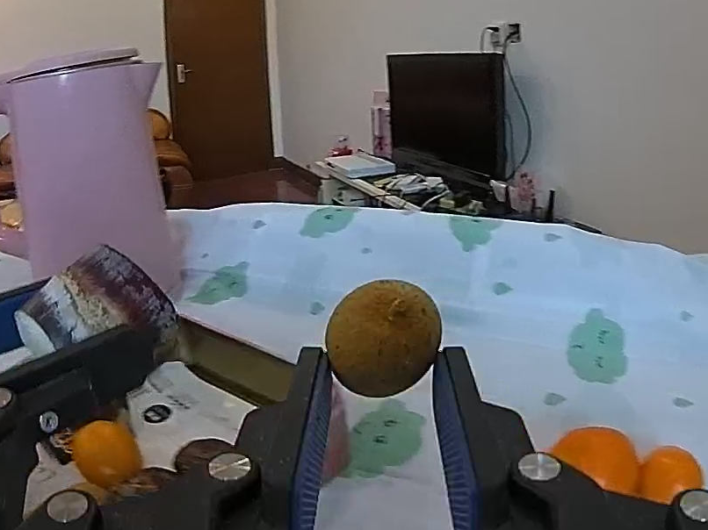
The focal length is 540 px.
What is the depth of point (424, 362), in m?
0.12
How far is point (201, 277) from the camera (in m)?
0.49
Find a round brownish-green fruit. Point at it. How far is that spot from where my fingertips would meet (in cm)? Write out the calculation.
Where the fingertips would meet: at (380, 371), depth: about 12.9 cm
Round brownish-green fruit: at (382, 331), depth: about 11.3 cm
Ahead = object depth - fingertip depth = 11.3 - 12.9 = -1.6 cm
Right of the fingertips: about 0.0 cm
Down from the fingertips: about -1.3 cm
Total distance = sqrt(ahead^2 + right^2 + down^2) = sqrt((-1.6)^2 + 0.0^2 + (-1.3)^2) = 2.1 cm
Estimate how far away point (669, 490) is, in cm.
19.2
